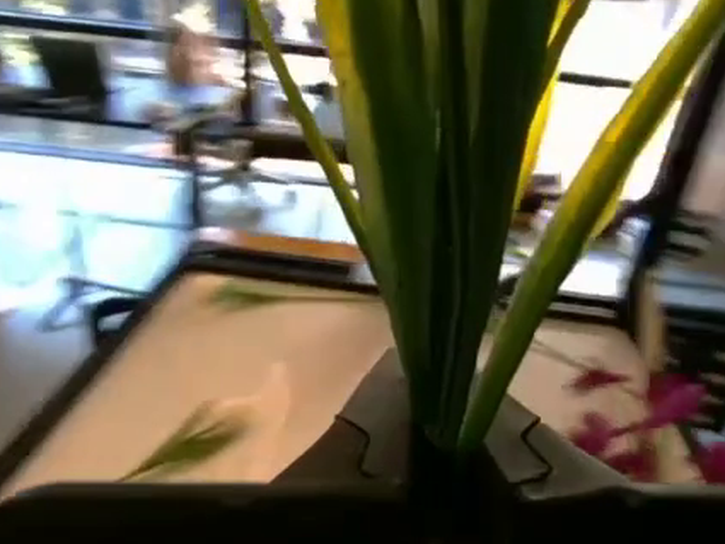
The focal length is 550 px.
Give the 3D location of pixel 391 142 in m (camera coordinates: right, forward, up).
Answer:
(0.004, 0.077, 0.018)

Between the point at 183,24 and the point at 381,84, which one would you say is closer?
the point at 381,84

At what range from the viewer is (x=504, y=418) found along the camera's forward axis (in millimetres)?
75

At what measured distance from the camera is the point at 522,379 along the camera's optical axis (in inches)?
29.69

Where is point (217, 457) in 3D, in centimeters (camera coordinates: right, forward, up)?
(-15.5, 59.2, -19.9)

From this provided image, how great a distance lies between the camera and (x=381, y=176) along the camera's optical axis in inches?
3.10

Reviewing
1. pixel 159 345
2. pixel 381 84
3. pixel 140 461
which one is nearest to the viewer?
pixel 381 84

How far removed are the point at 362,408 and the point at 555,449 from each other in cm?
2.6

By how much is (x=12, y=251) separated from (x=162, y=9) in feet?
4.887

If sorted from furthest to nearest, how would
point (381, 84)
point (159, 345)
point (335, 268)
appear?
point (335, 268)
point (159, 345)
point (381, 84)

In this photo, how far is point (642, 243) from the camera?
0.826 meters

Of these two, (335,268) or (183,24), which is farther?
(183,24)

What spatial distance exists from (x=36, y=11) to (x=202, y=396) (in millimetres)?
3215

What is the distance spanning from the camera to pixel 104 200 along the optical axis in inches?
131.28

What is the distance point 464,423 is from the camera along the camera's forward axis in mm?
75

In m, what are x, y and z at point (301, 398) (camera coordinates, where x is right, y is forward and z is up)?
(-0.075, 0.682, -0.156)

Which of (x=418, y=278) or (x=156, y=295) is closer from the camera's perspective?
(x=418, y=278)

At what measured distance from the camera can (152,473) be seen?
0.567 metres

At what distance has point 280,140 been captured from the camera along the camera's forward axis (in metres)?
1.223

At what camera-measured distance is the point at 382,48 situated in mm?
74

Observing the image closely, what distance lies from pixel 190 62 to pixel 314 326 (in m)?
2.639

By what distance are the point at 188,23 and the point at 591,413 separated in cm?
303.6

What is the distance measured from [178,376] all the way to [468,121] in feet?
2.262
